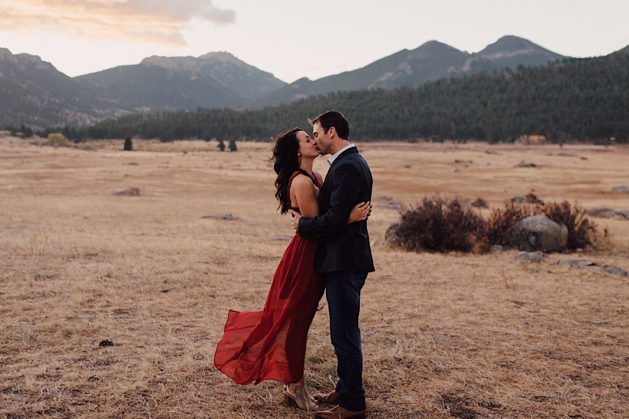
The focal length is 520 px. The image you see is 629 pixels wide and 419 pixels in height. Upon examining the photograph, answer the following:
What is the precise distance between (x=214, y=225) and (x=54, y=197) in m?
11.7

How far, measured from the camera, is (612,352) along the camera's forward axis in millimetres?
6165

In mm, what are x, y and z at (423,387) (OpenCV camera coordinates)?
(1065, 1730, 5095)

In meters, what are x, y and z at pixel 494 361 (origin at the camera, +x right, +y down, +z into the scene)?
(2.00, 1.69, 5.83)

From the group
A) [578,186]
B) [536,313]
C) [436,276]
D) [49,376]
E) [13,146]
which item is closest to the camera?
[49,376]

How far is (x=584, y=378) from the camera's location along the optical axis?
5.39 meters

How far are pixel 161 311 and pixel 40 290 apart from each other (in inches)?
84.2

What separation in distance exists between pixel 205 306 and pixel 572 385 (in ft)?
16.2

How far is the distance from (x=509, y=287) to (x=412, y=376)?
185 inches

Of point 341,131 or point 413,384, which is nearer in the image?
point 341,131

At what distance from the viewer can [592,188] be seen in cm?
3468

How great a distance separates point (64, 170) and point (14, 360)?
37017 mm

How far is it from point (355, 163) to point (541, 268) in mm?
8445

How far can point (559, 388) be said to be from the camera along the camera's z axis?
16.8 feet

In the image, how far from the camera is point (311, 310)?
14.5 ft

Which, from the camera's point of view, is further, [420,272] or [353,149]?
[420,272]

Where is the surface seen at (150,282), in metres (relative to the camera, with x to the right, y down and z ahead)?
(-2.82, 1.26, 8.96)

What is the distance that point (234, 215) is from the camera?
19.8 m

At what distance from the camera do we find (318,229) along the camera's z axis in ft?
13.2

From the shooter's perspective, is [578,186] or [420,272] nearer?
[420,272]

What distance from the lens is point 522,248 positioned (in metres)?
13.6

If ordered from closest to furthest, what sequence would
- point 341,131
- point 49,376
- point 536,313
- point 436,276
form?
point 341,131 < point 49,376 < point 536,313 < point 436,276

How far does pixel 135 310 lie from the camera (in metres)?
7.42
